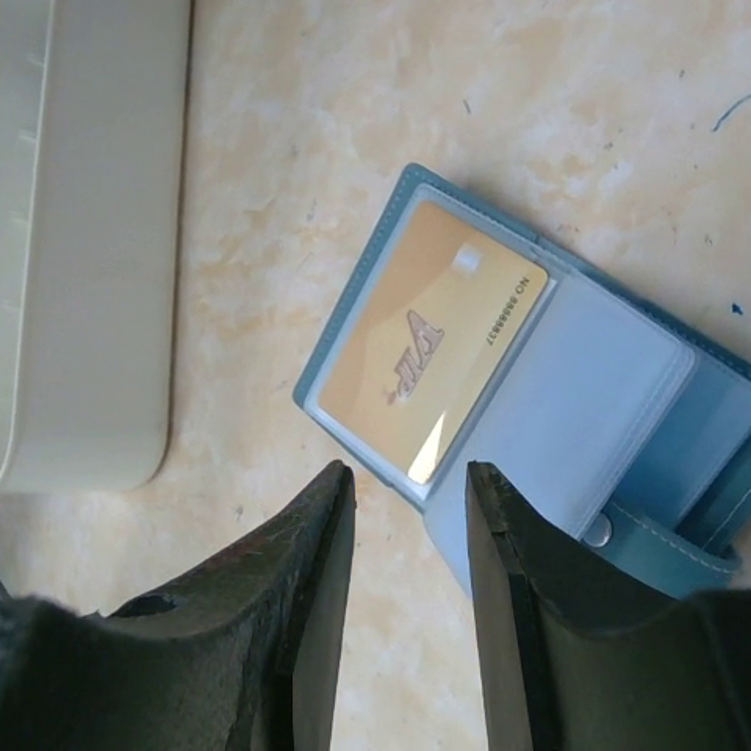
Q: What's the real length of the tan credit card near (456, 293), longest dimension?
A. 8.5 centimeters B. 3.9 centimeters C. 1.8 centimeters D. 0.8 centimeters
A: A
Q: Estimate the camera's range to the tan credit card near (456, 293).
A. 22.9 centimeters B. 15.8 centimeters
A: A
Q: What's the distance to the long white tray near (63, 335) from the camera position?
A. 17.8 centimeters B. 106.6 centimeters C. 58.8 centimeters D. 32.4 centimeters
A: D
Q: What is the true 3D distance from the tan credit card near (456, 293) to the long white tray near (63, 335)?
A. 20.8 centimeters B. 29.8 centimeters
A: A
